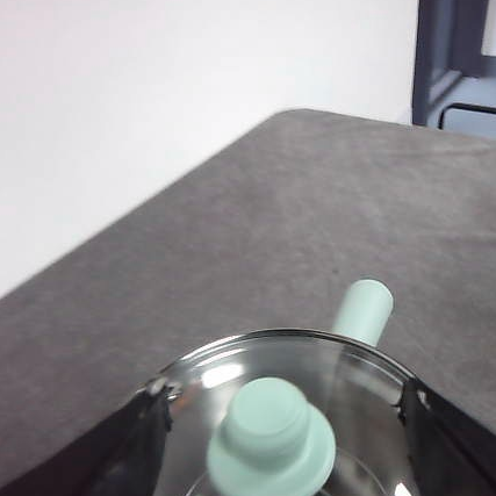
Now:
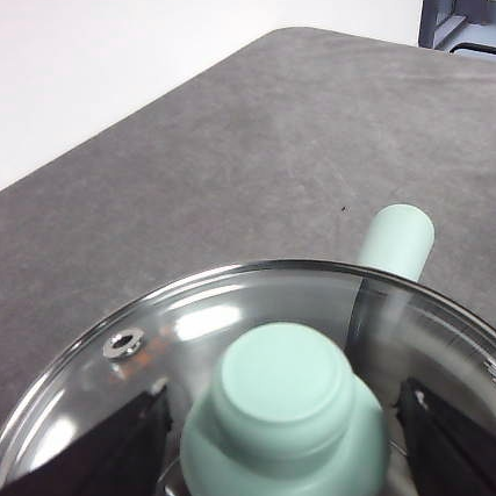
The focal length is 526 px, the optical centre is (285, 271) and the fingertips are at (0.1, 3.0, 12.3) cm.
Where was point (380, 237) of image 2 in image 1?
[348, 308]
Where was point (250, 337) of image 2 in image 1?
[249, 386]
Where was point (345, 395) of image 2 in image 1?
[302, 419]
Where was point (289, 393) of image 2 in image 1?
[270, 419]
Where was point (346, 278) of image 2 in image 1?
[321, 343]
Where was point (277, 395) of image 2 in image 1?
[263, 420]
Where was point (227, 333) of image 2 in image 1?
[236, 383]
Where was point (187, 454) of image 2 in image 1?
[212, 459]
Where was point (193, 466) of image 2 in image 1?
[215, 466]
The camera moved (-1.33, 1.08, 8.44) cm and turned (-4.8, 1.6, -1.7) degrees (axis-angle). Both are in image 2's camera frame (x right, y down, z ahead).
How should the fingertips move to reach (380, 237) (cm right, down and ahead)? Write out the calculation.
Match in image 1: (348, 308)
Lens distortion: small
Without the rotation = (348, 308) rotated by (4.8, -1.6, 1.7) degrees = (333, 265)
Disparity in x = 333 - 380 = -47 px
Pixels from centre = 333 - 285 = 48 px
Depth = (focal length * move right - pixels from centre * move ahead) / disparity = (526 * (-1.33) - 48 * 8.44) / (-47) = (-699.58 - 405.12) / (-47) = -1104.7 / (-47) = 23.5 cm
Right of the camera = (x - centre x) * depth / focal length = (380 - 285) * 23.5 / 526 = 4.2 cm
Down from the camera = (y - centre y) * depth / focal length = (237 - 271) * 23.5 / 526 = -1.5 cm
Offset = (right, down, depth) - fingertips = (4.2, -1.5, 23.5) - (0.1, 3.0, 12.3) = (4.1, -4.5, 11.2) cm
Between the fingers? no
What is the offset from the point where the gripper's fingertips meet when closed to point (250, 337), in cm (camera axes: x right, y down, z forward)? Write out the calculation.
Match in image 1: (249, 386)
Lens distortion: small, but the parallax is too slight for a reliable depth
Estimated depth ~ 11.8 cm
Right of the camera = (x - centre x) * depth / focal length = (250 - 285) * 11.8 / 526 = -0.8 cm
Down from the camera = (y - centre y) * depth / focal length = (337 - 271) * 11.8 / 526 = 1.5 cm
Offset = (right, down, depth) - fingertips = (-0.8, 1.5, 11.8) - (0.1, 3.0, 12.3) = (-0.9, -1.5, -0.5) cm
Between the fingers? maybe
